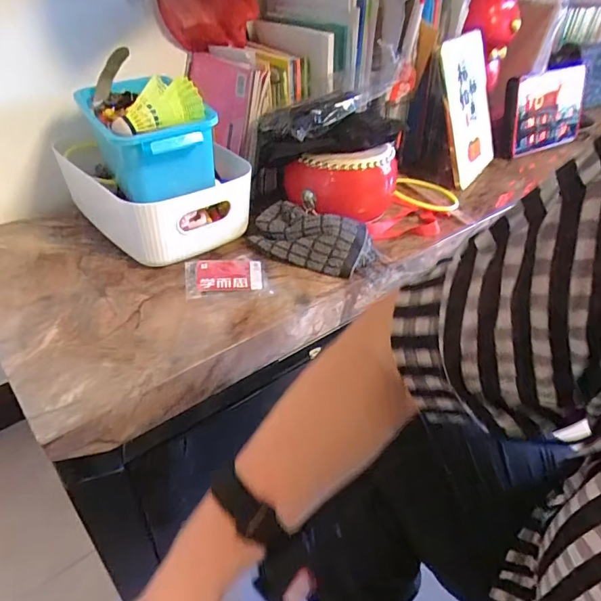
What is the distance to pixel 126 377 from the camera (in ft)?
1.642

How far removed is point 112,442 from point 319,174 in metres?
0.470

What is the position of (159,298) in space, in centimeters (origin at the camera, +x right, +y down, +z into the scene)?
(-18.0, -0.2, 60.7)

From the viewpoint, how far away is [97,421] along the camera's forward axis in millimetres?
463

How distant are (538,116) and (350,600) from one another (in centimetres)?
98.9

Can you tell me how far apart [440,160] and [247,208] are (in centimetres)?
59.4

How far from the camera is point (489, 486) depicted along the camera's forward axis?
449mm

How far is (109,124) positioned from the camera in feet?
2.050

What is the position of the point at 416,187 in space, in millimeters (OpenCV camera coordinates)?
(216, -211, 885)

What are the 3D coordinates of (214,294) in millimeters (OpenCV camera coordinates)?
(-112, -8, 618)

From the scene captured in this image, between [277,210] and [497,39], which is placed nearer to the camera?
[277,210]

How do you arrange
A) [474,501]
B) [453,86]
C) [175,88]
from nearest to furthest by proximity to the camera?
[474,501], [175,88], [453,86]

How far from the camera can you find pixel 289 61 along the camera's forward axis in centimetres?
74.5

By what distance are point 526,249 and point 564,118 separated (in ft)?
3.259

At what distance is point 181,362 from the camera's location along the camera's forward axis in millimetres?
524

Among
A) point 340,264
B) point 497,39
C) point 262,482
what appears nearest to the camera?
point 262,482

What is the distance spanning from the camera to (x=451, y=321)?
29.3cm

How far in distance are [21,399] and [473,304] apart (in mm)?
435

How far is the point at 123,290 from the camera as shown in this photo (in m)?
0.616

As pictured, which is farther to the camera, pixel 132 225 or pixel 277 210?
pixel 277 210

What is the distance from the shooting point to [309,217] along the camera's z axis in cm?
69.3

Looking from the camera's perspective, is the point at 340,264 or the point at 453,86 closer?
the point at 340,264

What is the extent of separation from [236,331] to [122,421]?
158 millimetres
